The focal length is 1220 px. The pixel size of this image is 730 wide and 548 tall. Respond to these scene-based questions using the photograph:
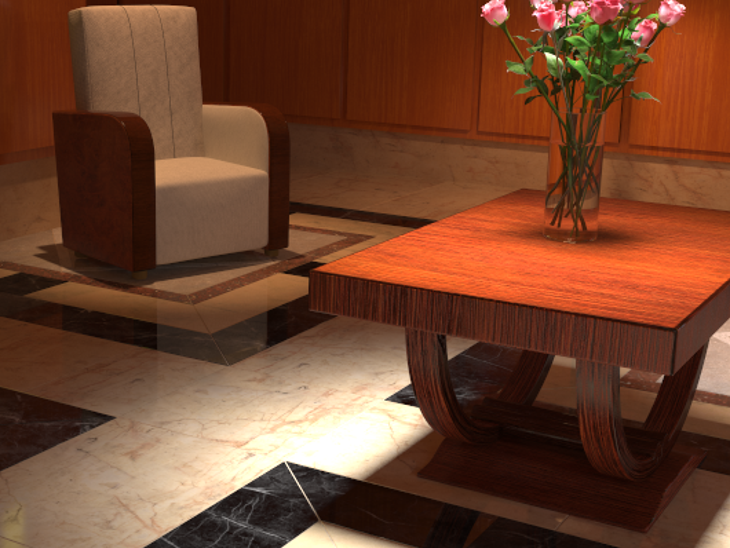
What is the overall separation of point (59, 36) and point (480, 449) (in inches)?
120

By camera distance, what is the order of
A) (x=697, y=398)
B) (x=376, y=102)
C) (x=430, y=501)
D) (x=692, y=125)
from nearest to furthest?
(x=430, y=501), (x=697, y=398), (x=692, y=125), (x=376, y=102)

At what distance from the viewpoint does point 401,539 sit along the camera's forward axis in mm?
2481

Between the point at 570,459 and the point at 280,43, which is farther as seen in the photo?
the point at 280,43

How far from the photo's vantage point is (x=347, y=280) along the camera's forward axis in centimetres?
239

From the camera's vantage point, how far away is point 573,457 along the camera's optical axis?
9.25ft

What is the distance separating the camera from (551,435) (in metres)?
2.83

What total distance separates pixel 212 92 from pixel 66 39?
2.23m

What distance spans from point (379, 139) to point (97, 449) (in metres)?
4.26

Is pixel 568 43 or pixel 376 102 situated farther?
pixel 376 102

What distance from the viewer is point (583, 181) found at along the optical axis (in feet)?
8.89

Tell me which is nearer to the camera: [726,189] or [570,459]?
[570,459]

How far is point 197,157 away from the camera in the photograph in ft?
15.8

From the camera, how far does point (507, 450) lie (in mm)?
2843

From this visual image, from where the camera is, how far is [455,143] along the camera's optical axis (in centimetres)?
668

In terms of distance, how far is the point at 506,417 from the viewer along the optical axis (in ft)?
9.47

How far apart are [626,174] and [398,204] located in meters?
1.19

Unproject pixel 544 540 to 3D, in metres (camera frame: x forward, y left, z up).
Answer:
(2.51, -0.36, -0.54)

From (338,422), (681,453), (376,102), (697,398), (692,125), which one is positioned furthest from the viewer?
(376,102)

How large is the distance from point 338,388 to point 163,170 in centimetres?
152

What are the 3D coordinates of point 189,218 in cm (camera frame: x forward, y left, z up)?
(447, 65, 21)

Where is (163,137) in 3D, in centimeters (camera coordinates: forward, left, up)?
(480, 80, 54)

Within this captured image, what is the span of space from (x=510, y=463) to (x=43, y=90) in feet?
9.91
